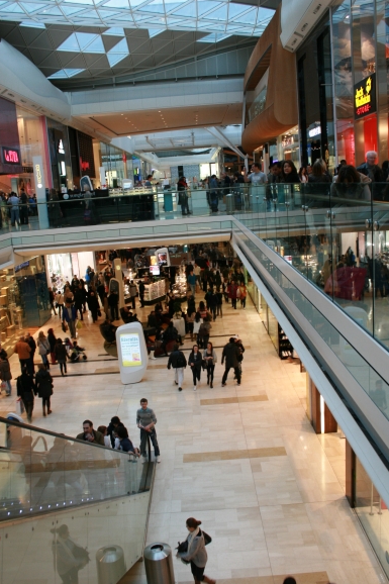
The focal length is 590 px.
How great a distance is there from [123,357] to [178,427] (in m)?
4.06

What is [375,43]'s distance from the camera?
1343cm

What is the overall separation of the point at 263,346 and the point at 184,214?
623 cm

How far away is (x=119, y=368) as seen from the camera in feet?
56.9

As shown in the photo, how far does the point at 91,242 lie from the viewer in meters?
22.4

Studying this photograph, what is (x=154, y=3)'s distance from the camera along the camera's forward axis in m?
24.4

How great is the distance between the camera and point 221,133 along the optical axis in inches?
1826

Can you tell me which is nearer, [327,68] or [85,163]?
[327,68]

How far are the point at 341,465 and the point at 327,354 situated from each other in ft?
17.7

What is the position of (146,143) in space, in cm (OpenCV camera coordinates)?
(-518, -1582, 6284)

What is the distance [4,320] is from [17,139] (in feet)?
32.2

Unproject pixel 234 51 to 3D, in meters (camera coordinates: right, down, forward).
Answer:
(2.42, -14.40, 35.09)

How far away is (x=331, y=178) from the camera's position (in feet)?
32.9

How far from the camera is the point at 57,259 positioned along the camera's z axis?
29.7 meters

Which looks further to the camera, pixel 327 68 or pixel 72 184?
pixel 72 184

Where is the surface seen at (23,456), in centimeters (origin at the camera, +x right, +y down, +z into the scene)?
(-151, 146, 524)

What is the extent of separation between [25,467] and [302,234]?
4364 mm

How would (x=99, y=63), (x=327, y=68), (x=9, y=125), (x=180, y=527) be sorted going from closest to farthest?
1. (x=180, y=527)
2. (x=327, y=68)
3. (x=9, y=125)
4. (x=99, y=63)

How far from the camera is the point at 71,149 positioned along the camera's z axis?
1464 inches

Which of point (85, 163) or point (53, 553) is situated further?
point (85, 163)

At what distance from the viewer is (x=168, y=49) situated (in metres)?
32.0

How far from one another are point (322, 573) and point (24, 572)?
4668 mm

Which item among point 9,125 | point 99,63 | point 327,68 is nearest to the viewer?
point 327,68
